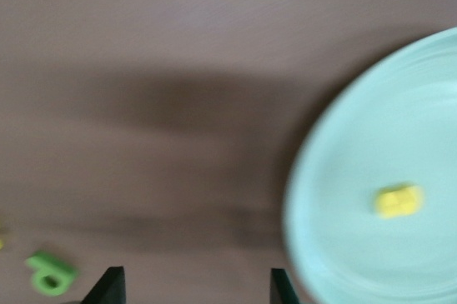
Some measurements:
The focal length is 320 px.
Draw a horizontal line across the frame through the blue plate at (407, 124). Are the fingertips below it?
yes

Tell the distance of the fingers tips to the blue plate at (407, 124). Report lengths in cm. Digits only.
15.1

